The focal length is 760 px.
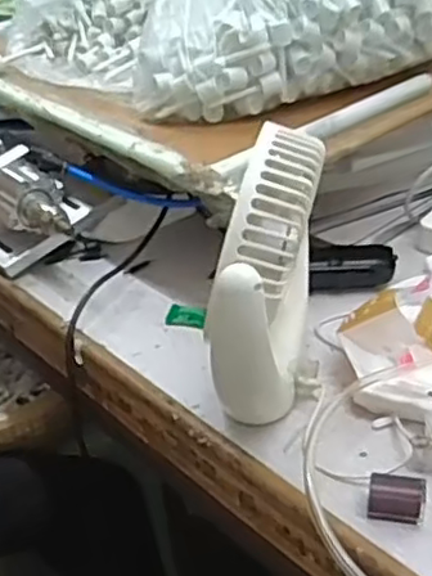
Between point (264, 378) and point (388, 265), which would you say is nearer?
point (264, 378)

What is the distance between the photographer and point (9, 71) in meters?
1.047

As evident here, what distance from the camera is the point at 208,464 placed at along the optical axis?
23.58 inches

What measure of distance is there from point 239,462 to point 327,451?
2.81 inches

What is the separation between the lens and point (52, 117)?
87.7 centimetres

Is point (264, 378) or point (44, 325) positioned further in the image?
point (44, 325)

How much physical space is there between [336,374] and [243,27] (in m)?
0.365

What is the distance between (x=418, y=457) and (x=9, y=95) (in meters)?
0.644

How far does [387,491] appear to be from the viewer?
51.6 centimetres

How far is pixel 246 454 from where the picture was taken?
1.877 ft

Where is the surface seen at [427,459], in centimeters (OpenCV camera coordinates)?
(15.8, 12.9, 56.0)

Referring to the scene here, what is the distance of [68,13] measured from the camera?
3.506ft

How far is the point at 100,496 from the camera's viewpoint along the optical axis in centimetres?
94.7

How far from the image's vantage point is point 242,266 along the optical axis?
0.507 metres

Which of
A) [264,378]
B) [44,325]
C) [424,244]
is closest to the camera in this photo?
[264,378]

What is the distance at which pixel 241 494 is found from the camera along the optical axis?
0.579 m

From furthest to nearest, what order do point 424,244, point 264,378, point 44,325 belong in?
point 424,244
point 44,325
point 264,378

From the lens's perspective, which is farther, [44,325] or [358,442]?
[44,325]

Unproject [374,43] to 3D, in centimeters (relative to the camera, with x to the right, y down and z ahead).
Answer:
(16.6, -25.3, 84.5)

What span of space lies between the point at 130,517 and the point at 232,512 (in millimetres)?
385

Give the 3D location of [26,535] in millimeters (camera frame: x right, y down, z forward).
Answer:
(-227, 296, 882)

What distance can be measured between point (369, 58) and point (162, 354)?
0.402m

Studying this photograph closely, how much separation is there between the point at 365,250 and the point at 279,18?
0.797 ft
